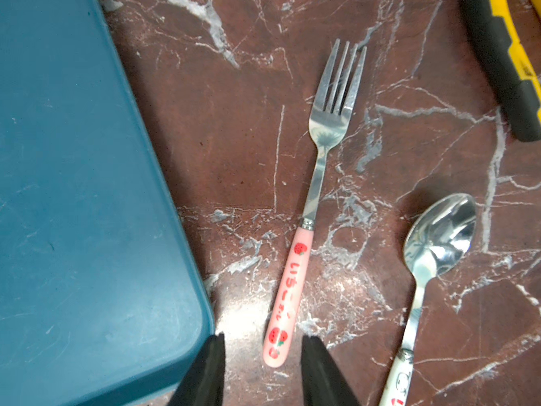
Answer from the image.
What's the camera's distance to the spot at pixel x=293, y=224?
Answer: The spot at pixel x=293, y=224 sits about 17.0 cm away.
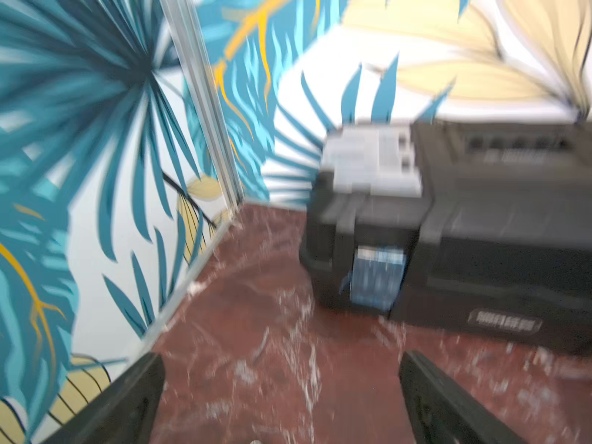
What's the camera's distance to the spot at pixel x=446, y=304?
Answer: The spot at pixel x=446, y=304 sits about 27.3 cm away.
